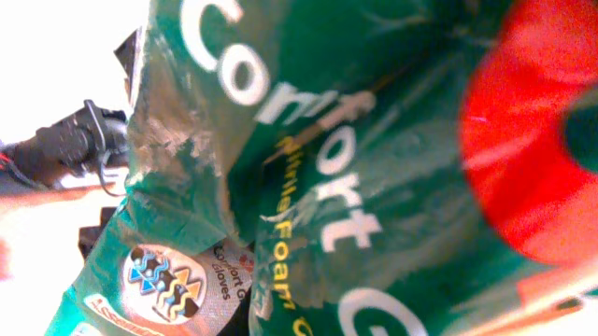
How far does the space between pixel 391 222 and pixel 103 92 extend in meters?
0.409

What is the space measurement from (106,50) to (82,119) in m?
0.090

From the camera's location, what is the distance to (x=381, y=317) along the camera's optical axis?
52 millimetres

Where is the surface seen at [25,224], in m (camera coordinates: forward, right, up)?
(0.364, -0.328, -0.070)

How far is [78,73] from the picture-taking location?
1.178ft

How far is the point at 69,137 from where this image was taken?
317 mm

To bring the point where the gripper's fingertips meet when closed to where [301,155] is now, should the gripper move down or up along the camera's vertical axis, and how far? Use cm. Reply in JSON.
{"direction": "up", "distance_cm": 3.7}

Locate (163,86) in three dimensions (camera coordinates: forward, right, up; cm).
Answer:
(6.4, -2.8, 1.7)

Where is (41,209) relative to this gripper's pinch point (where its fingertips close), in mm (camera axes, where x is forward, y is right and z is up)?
(291, -327, -20)

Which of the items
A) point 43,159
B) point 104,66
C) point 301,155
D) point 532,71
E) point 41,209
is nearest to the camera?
point 532,71

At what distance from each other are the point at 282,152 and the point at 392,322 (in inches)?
1.56

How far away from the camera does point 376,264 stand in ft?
0.171

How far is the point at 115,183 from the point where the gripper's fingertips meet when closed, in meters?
0.366

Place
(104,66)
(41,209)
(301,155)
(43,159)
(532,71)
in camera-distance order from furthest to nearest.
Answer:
(41,209), (104,66), (43,159), (301,155), (532,71)

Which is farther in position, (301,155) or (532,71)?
(301,155)

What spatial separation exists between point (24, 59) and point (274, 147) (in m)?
0.448

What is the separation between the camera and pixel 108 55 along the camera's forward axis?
351 mm

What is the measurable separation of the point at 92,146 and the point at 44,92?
0.121m

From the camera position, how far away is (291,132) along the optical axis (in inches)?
2.55

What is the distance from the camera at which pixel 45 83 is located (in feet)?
1.197

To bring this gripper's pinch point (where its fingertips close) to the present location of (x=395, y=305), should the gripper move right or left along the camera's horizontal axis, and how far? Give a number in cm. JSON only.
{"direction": "right", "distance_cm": 1.7}

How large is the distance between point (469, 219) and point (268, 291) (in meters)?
0.040

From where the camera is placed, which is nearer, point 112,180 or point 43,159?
point 43,159

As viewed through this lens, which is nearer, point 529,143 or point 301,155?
point 529,143

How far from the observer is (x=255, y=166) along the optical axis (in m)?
0.070

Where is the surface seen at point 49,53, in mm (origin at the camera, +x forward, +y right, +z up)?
(356, -292, 135)

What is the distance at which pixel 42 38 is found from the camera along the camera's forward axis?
0.352 metres
